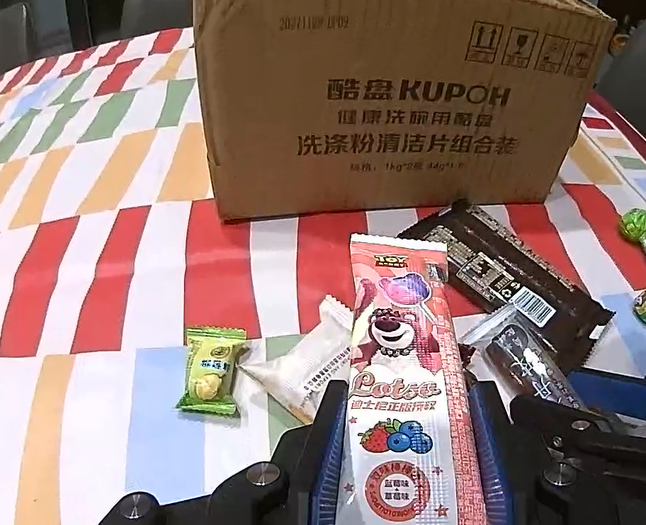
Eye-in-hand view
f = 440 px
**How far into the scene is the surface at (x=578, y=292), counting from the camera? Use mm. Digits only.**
219

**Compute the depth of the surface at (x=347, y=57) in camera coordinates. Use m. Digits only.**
0.200

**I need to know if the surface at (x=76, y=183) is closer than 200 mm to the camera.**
no

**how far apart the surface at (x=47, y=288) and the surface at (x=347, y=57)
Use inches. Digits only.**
9.0

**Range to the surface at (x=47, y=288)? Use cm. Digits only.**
24.4

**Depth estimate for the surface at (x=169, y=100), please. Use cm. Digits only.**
40.6

